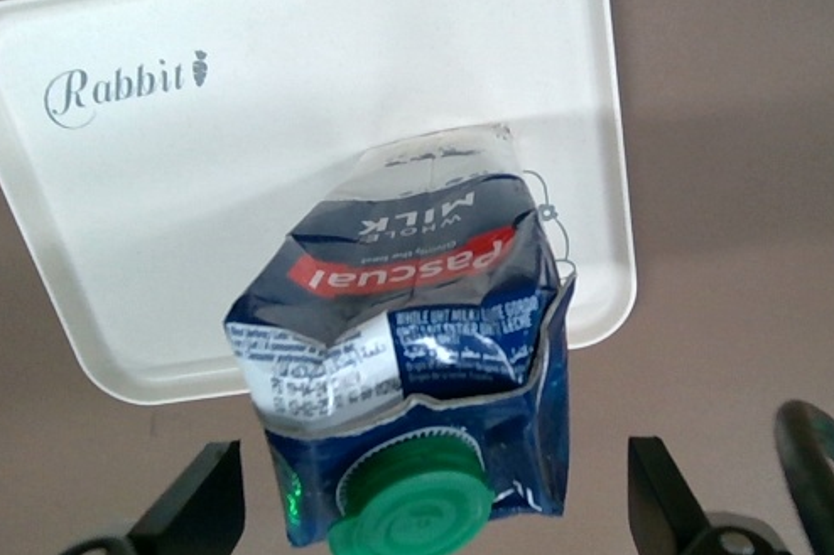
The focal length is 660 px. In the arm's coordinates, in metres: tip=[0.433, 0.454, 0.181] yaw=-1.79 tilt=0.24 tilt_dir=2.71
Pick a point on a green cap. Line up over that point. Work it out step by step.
Green cap: at (411, 515)
Going straight down, the gripper lands at: (435, 449)
Error right in the picture: about -0.001 m
Error up in the picture: about 0.011 m, after correcting for the viewing angle (in raw pixels, the point is below the landing spot)
Picture right, in the arm's axes = (cos(yaw), sin(yaw)) = (cos(-1.79), sin(-1.79)) = (-0.217, -0.976)
Picture up, in the arm's axes = (-sin(yaw), cos(yaw)) = (0.976, -0.217)
Move = error right * picture right + error up * picture up = -0.001 * (-0.217, -0.976) + 0.011 * (0.976, -0.217) = (0.011, -0.001) m
Goal = tip + move = (0.433, 0.454) + (0.011, -0.001) = (0.444, 0.453) m
Distance to move = sqrt(0.011^2 + (-0.001)^2) = 0.011 m
Lined up already (within 0.02 m)? 0.011 < 0.02, so yes
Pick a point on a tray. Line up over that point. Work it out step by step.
Tray: at (188, 140)
Going straight down, the gripper lands at: (435, 449)
Error right in the picture: about -0.137 m
Error up in the picture: about 0.037 m
Picture right, in the arm's axes = (cos(yaw), sin(yaw)) = (cos(-1.79), sin(-1.79)) = (-0.217, -0.976)
Picture up, in the arm's axes = (-sin(yaw), cos(yaw)) = (0.976, -0.217)
Move = error right * picture right + error up * picture up = -0.137 * (-0.217, -0.976) + 0.037 * (0.976, -0.217) = (0.066, 0.126) m
Goal = tip + move = (0.433, 0.454) + (0.066, 0.126) = (0.499, 0.580) m
Distance to move = sqrt(0.066^2 + 0.126^2) = 0.142 m
Lined up already (within 0.02 m)? 0.142 >= 0.02, so no
